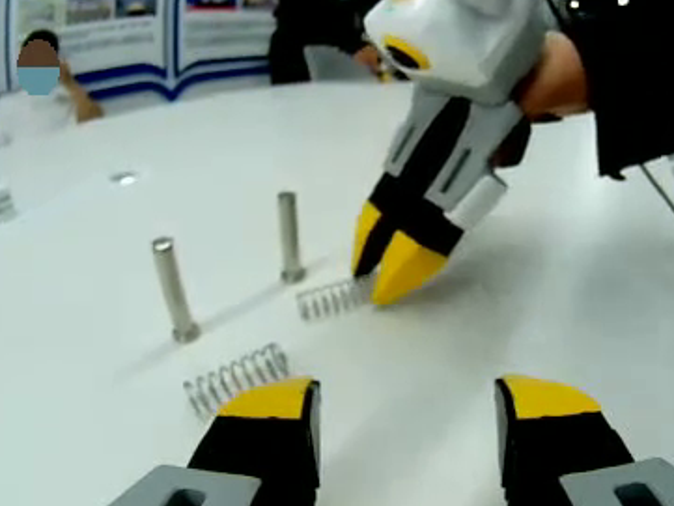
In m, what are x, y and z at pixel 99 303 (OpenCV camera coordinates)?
(-0.160, 0.039, 0.230)

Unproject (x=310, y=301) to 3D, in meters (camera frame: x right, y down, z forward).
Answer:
(-0.016, 0.030, 0.240)

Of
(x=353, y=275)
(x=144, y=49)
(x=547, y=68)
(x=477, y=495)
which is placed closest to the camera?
(x=477, y=495)

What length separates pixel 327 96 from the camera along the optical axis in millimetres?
1009

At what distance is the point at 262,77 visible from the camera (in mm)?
2427

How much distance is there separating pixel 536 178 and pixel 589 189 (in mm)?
68

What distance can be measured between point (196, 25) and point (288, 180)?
82.39 inches

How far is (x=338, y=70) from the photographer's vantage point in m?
1.37

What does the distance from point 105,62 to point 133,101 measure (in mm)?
287

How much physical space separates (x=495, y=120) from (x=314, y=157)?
349mm

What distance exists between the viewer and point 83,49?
5.011ft

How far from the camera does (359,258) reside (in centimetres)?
24.0

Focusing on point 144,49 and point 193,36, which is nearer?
point 144,49

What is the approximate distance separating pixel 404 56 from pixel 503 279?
0.531 ft

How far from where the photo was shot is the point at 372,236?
235mm

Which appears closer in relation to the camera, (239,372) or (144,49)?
(239,372)

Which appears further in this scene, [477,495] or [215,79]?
[215,79]

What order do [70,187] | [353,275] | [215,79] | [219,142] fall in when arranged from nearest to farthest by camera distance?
[353,275], [70,187], [219,142], [215,79]

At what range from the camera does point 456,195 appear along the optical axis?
187mm

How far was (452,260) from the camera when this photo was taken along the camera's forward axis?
0.907ft

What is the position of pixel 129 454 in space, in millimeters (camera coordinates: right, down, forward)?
(-93, 90, 140)

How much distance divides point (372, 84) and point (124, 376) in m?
1.28

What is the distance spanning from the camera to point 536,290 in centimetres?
23.7
